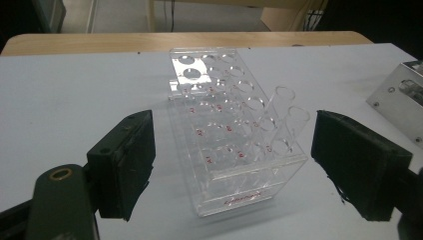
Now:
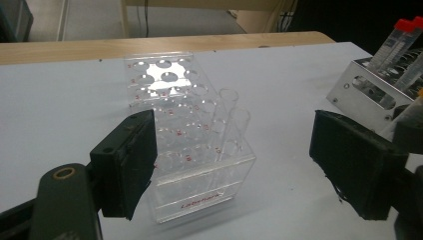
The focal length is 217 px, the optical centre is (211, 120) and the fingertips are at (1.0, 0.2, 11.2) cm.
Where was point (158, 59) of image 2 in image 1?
[202, 54]
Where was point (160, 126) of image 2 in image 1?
[208, 121]
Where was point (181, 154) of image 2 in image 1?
[231, 150]
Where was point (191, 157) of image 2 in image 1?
[242, 154]
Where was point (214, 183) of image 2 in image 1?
[262, 181]
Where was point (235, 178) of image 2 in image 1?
[282, 178]
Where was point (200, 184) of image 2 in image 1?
[247, 181]
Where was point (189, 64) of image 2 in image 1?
[232, 60]
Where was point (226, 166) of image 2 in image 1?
[277, 165]
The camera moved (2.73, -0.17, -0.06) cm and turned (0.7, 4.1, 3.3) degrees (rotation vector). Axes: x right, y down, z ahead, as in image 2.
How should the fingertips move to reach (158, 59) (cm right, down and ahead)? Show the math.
Same point in image 1: (202, 54)
Lens distortion: small
With the camera's turn undone = (202, 54) rotated by (-0.7, -4.1, -3.3) degrees = (183, 58)
Shift in x = 183 − 158 = 25 px
Pixels from centre = 183 − 211 = -28 px
Depth = (focal length × move right − pixels from centre × move ahead) / shift = (217 × 2.73 − (-28) × (-0.06)) / 25 = (592.41 − 1.68) / 25 = 590.73 / 25 = 23.6 cm
Right of the camera = (x − centre x) × depth / focal length = (158 − 211) × 23.6 / 217 = -5.8 cm
Down from the camera = (y − centre y) × depth / focal length = (59 − 120) × 23.6 / 217 = -6.6 cm
From the fingertips = (right, down, depth) − fingertips = (-5.8, -6.6, 23.6) − (1.0, 0.2, 11.2) = (-6.8, -6.8, 12.4) cm
Between the fingers? no
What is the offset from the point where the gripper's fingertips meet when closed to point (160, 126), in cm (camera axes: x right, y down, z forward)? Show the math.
Same point in image 1: (208, 121)
Lens distortion: small
With the camera's turn undone = (208, 121) rotated by (-0.7, -4.1, -3.3) degrees = (193, 124)
Shift in x = 193 − 160 = 33 px
Pixels from centre = 193 − 211 = -18 px
Depth = (focal length × move right − pixels from centre × move ahead) / shift = (217 × 2.73 − (-18) × (-0.06)) / 33 = (592.41 − 1.08) / 33 = 591.33 / 33 = 17.9 cm
Right of the camera = (x − centre x) × depth / focal length = (160 − 211) × 17.9 / 217 = -4.2 cm
Down from the camera = (y − centre y) × depth / focal length = (126 − 120) × 17.9 / 217 = 0.5 cm
From the fingertips = (right, down, depth) − fingertips = (-4.2, 0.5, 17.9) − (1.0, 0.2, 11.2) = (-5.2, 0.3, 6.7) cm
Between the fingers? no
